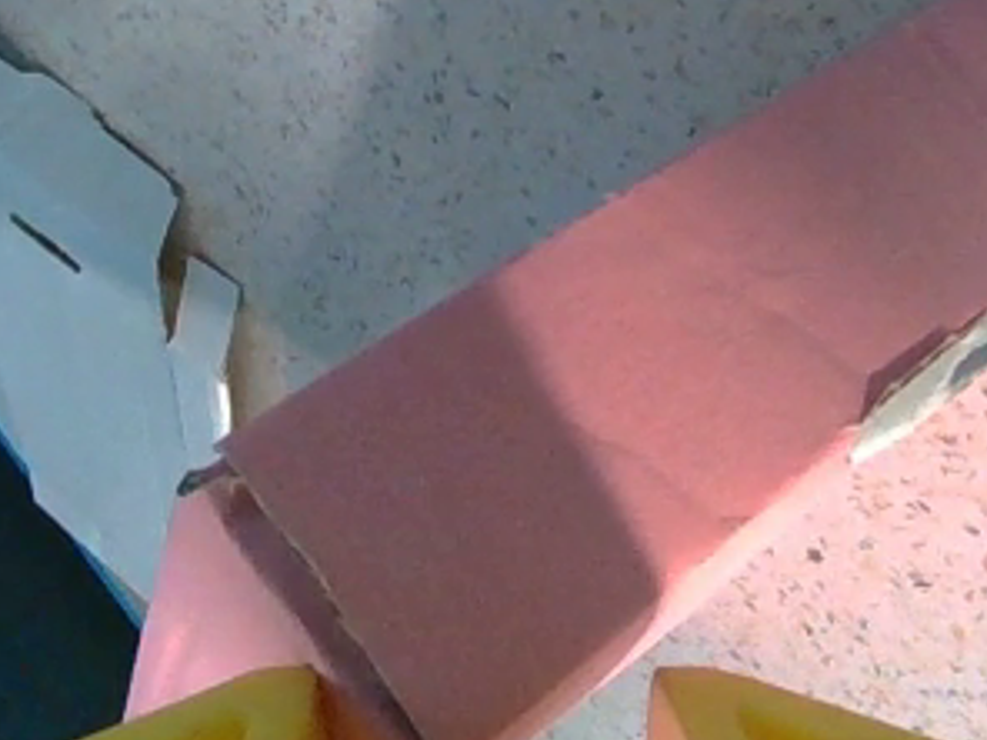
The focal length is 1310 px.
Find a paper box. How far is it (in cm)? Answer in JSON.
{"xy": [478, 518], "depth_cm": 9.4}
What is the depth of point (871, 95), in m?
0.126
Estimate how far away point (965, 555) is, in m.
0.227
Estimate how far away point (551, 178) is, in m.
0.263
